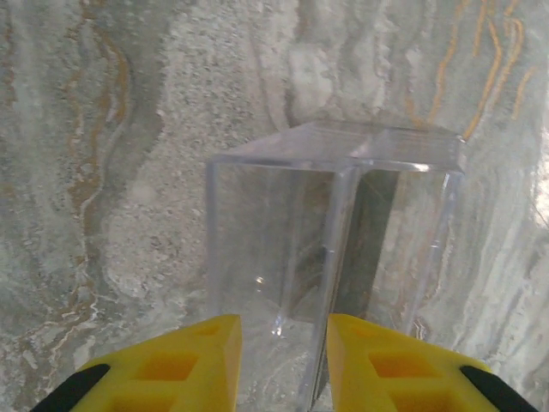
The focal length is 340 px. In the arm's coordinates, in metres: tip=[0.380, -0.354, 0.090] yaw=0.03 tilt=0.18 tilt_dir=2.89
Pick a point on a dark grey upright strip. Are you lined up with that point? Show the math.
Dark grey upright strip: pixel (377, 240)
Where the gripper would land: (309, 227)
Error right in the picture: about 0.032 m
Error up in the picture: about -0.006 m
Picture right, in the arm's axes = (cos(yaw), sin(yaw)) = (cos(0.03), sin(0.03)) = (1.000, 0.030)
Picture up, in the arm's axes = (-sin(yaw), cos(yaw)) = (-0.030, 1.000)
Move = error right * picture right + error up * picture up = 0.032 * (1.000, 0.030) + (-0.006) * (-0.030, 1.000) = (0.032, -0.005) m
New position = tip + move = (0.380, -0.354) + (0.032, -0.005) = (0.412, -0.359) m
Distance to move = sqrt(0.032^2 + (-0.005)^2) = 0.032 m
Lined up (within 0.02 m)? 0.032 >= 0.02, so no
